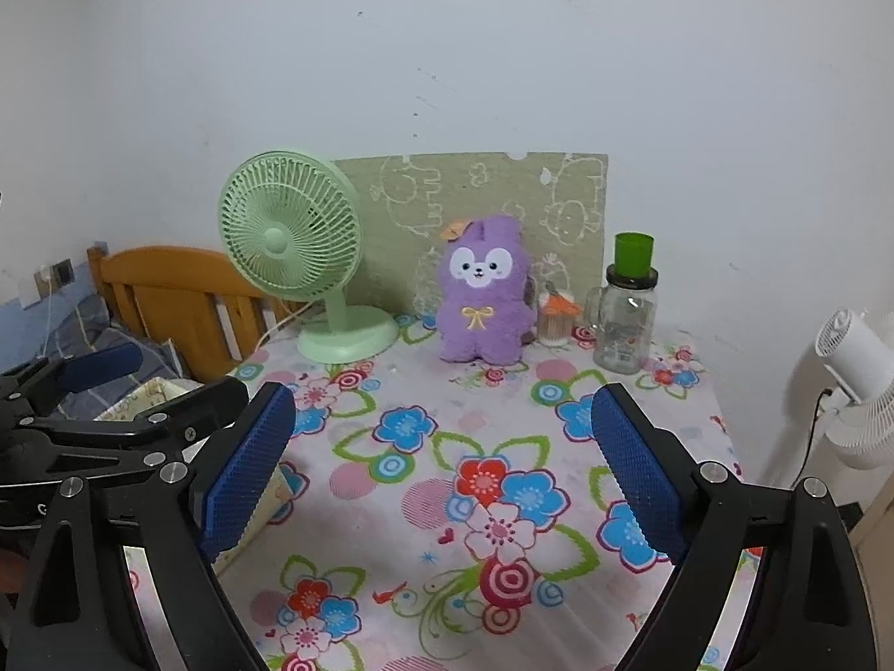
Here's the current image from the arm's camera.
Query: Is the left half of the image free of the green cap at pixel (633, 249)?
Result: Yes.
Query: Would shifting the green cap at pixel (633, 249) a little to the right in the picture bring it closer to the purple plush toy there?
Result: No.
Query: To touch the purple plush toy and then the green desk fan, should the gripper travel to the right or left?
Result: Left.
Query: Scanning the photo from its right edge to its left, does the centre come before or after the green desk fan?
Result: Before.
